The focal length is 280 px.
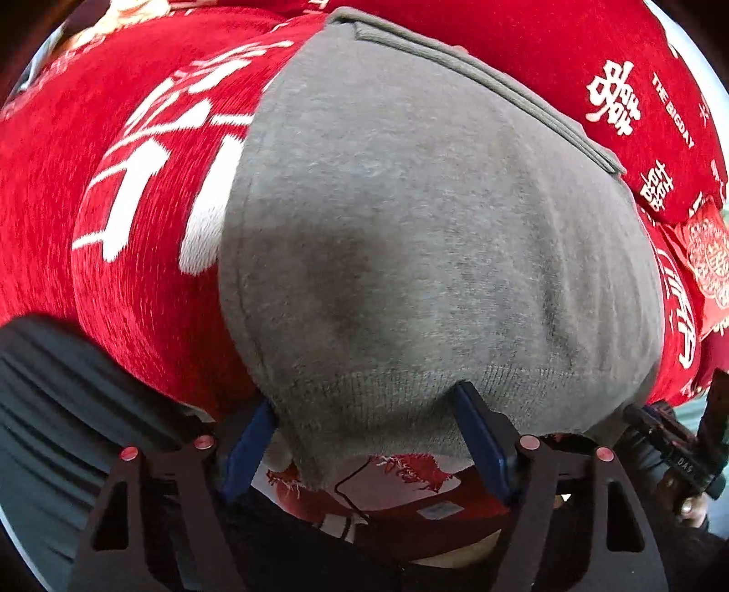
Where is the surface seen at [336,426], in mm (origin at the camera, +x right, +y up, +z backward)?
(-12, -46, -104)

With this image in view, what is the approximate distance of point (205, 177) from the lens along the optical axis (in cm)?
8.7

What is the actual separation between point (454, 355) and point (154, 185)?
143 mm

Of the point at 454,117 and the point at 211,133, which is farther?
the point at 454,117

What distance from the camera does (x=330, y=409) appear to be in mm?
100

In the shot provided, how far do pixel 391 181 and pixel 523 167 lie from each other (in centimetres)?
8.6

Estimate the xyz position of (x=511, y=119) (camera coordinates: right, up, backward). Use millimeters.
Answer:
(99, 130, -140)

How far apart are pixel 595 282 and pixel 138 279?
0.238 meters

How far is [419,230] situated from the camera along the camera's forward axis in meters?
0.101

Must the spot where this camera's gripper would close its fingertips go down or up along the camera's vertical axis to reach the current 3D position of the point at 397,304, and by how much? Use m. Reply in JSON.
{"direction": "up", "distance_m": 0.037}

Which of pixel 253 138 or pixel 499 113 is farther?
pixel 499 113

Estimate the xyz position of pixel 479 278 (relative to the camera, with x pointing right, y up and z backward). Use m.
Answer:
(0.046, 0.013, -0.108)

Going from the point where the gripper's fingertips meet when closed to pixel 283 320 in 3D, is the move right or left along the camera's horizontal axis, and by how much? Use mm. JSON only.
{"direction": "left", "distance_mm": 27}

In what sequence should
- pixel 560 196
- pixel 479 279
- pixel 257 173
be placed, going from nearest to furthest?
pixel 257 173
pixel 479 279
pixel 560 196

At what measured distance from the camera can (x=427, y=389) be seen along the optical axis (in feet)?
0.344

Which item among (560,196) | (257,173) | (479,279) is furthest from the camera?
(560,196)

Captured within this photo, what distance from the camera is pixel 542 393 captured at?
125mm

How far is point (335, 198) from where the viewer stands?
0.306 ft

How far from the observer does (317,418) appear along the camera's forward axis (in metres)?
0.101

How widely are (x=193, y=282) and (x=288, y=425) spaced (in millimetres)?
64

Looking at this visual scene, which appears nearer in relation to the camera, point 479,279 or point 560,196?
point 479,279

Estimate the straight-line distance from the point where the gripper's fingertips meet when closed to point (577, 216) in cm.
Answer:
16.3

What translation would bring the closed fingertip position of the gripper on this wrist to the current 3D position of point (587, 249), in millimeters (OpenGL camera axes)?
(138, 73, -2)

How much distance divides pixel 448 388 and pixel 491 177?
10.2cm

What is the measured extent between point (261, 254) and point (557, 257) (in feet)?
0.459

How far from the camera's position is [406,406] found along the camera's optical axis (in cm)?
10.5

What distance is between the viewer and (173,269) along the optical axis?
86 mm
